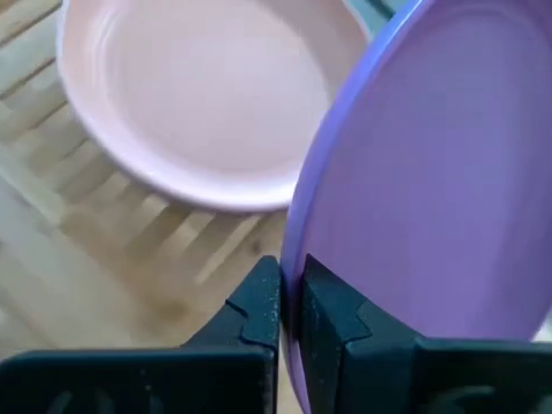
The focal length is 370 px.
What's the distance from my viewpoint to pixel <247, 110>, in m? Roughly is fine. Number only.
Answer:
0.23
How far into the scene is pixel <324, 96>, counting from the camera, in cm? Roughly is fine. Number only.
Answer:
25
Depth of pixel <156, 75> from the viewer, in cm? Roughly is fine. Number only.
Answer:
21
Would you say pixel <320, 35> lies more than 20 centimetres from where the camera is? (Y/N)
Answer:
Y.
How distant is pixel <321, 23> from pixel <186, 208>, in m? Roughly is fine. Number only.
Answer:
0.16
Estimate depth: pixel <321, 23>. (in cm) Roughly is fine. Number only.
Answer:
26
